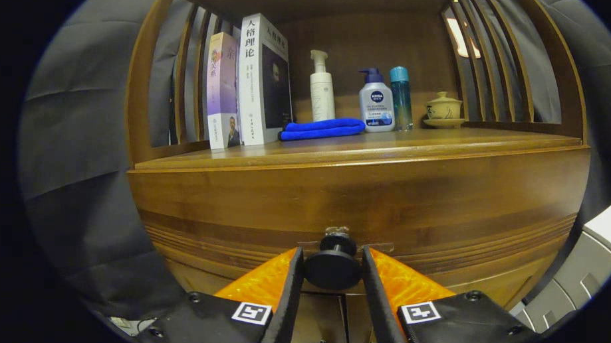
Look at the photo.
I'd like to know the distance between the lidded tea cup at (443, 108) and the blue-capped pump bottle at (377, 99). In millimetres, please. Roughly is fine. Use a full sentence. As the crow flies, the lidded tea cup at (443, 108) to the blue-capped pump bottle at (377, 99) is 135 mm.
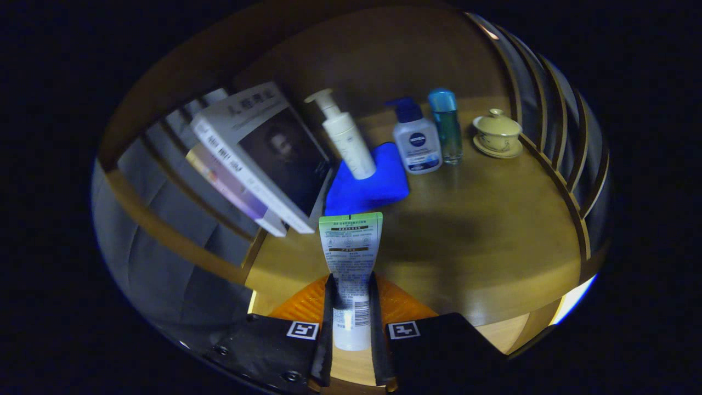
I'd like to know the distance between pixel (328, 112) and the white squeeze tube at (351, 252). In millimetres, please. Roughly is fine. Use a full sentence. As the crow flies, pixel (328, 112) to the white squeeze tube at (351, 252) is 217 mm.
